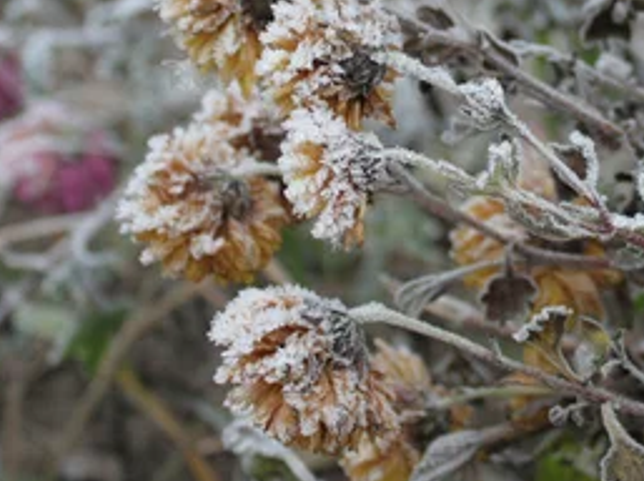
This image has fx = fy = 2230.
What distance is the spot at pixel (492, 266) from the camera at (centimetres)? It's 46.9 centimeters away.
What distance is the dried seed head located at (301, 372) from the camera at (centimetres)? It's 40.5 centimeters away.
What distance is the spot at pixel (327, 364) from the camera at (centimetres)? It's 41.3 centimeters away.
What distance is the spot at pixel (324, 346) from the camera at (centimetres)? It's 41.1 centimeters away.
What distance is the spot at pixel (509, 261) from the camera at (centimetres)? It's 45.9 centimeters away.
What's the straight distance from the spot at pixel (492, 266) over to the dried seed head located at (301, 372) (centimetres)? I'd say 7.2 centimeters.
